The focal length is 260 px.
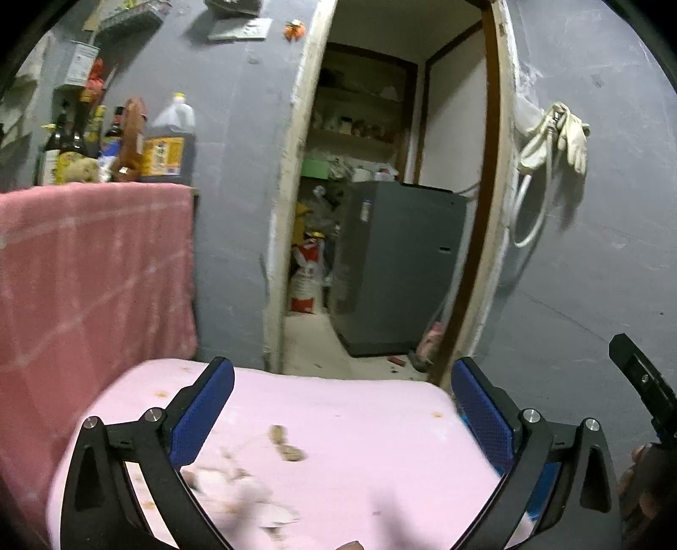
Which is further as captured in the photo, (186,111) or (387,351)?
(387,351)

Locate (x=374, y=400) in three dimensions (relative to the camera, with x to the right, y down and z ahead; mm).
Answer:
(45, 149, 313)

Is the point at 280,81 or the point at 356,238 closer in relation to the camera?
the point at 280,81

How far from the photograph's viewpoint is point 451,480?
18.7cm

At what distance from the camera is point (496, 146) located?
0.721 meters

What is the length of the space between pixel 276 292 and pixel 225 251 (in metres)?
0.180

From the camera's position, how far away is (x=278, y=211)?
0.637m

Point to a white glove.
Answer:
(571, 136)

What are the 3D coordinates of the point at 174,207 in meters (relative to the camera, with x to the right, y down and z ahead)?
(-0.326, -0.154, 0.420)

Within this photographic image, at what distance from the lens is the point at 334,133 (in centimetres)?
170.9

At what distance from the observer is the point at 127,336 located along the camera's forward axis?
0.295 m

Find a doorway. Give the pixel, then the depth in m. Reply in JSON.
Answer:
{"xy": [394, 191], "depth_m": 1.018}

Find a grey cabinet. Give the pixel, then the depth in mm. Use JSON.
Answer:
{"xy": [398, 262], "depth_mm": 1129}

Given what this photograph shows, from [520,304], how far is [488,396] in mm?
927

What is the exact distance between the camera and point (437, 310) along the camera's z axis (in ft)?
4.055

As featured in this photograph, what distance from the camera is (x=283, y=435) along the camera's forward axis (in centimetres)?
23.7

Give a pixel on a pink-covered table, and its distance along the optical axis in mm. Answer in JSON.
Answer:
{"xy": [360, 406], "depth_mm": 297}

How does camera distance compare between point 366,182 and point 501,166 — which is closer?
point 501,166

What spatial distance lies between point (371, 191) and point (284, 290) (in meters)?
0.594

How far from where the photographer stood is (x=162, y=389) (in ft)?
0.779

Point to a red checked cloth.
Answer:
(93,271)

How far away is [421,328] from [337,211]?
855 millimetres
